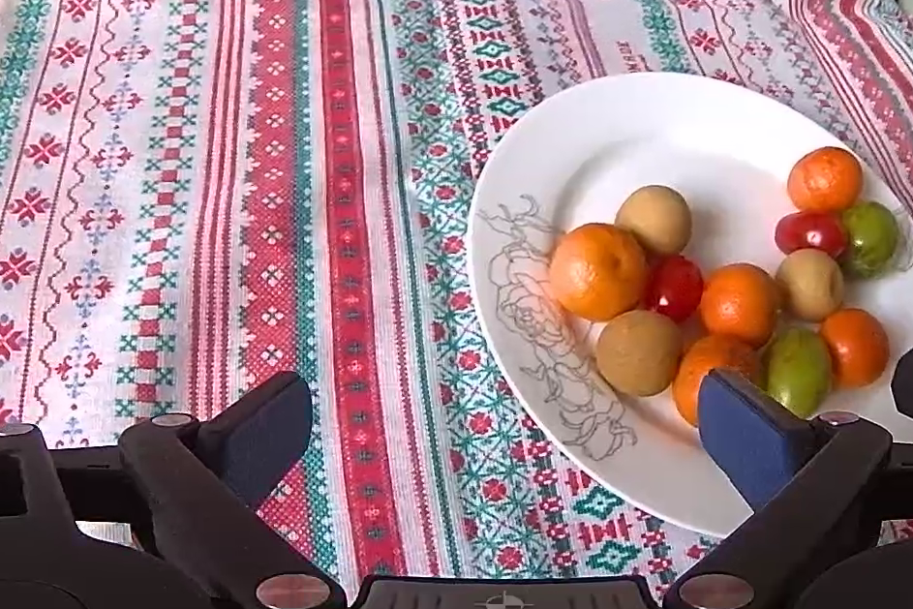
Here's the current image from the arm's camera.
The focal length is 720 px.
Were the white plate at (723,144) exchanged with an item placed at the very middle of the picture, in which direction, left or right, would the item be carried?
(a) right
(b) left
a
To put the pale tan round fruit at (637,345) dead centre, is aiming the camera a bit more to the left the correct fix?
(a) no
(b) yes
a
